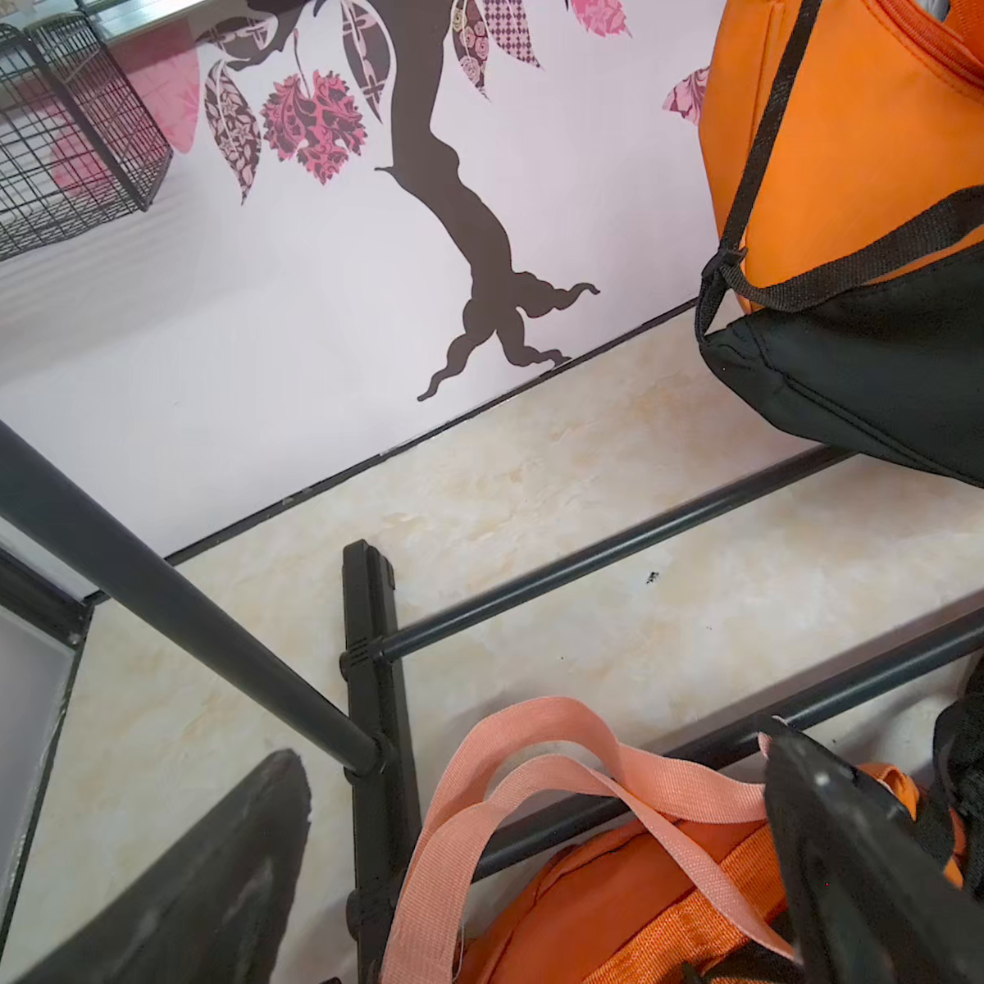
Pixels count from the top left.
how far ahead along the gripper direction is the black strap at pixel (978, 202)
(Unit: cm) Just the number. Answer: 20.8
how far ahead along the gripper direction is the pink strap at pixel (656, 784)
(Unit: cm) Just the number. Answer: 11.5
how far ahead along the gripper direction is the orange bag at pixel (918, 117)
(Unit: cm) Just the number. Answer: 24.1
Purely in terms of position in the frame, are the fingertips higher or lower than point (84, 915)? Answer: higher
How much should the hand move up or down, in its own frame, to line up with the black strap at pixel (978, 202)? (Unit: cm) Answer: up 7.8
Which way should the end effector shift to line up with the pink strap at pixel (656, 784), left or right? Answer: right
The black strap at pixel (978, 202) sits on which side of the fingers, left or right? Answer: right
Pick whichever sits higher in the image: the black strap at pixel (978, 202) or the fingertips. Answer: the black strap at pixel (978, 202)
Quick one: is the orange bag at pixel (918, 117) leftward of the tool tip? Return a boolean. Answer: false
